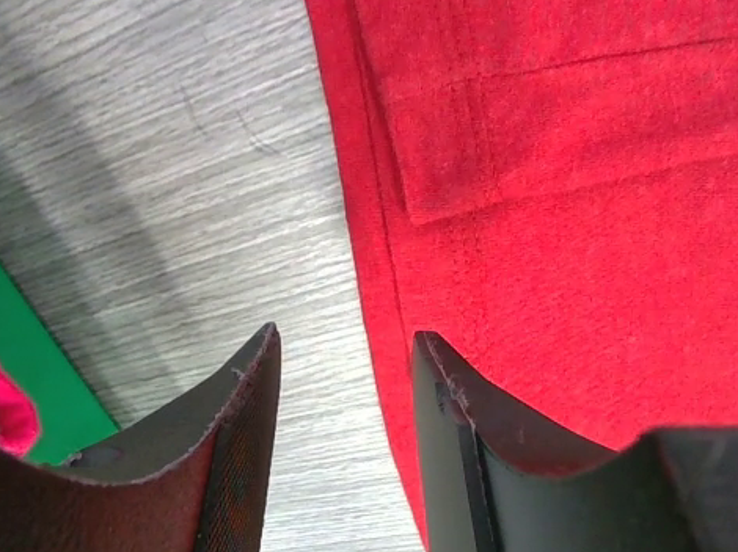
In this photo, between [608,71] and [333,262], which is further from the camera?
[333,262]

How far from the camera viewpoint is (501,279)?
178mm

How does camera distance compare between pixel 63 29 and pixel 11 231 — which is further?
pixel 11 231

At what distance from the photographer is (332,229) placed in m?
0.179

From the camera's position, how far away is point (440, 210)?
165 millimetres

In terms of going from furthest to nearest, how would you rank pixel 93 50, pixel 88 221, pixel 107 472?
pixel 88 221 → pixel 93 50 → pixel 107 472

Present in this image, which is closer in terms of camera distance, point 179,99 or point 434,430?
point 434,430

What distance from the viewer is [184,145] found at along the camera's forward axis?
0.569ft

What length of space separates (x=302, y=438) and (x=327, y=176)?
9.8 cm

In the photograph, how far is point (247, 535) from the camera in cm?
10.1

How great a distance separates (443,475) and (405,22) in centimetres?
10.4

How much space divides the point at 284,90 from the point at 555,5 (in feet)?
0.229

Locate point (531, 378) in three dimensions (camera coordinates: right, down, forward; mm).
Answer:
(50, 31, 189)

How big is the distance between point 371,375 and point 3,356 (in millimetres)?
115

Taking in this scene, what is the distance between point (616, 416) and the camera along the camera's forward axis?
19.0 centimetres

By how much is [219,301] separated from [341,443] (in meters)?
0.066

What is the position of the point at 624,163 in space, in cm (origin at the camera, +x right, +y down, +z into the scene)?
(6.3, -2.8, 15.3)

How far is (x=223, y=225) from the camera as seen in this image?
184mm

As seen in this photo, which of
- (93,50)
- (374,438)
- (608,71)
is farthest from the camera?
(374,438)

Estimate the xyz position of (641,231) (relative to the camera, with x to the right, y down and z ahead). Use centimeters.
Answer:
(7.2, -1.2, 16.3)

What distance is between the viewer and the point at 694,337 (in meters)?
0.174

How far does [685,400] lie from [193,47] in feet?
0.565

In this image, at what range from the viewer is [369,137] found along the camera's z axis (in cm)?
16.3
